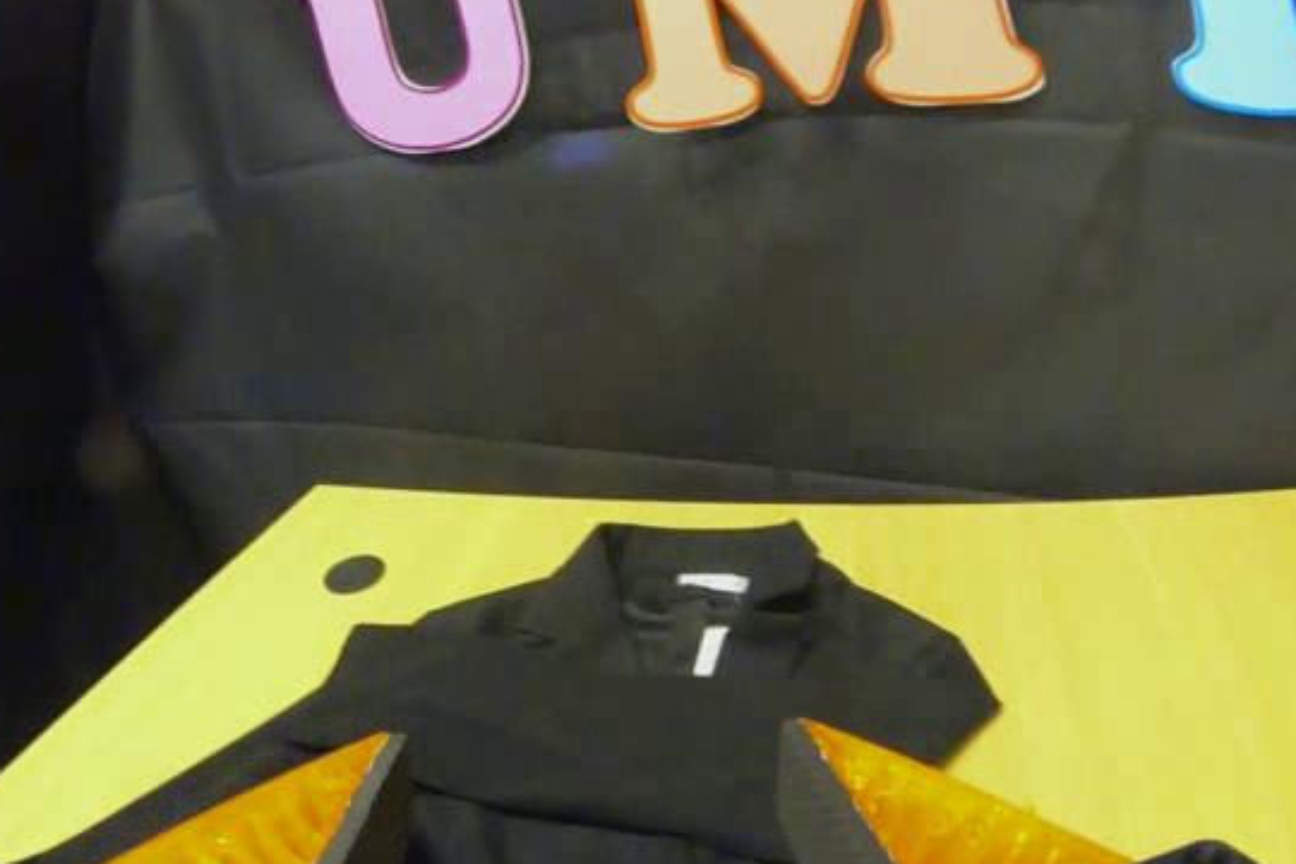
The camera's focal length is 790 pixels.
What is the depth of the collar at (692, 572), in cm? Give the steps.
Actual size ≈ 18.9 cm
Opposite edges: (535, 588), (819, 560)
Apparent size = sqrt((819 - 535)^2 + (588 - 560)^2) = 285 px
Depth = focal length * actual size / apparent size = 790 * 18.9 / 285 = 52.4 cm
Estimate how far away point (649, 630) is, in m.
0.458
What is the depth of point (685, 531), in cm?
58.0
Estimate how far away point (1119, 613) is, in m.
0.394
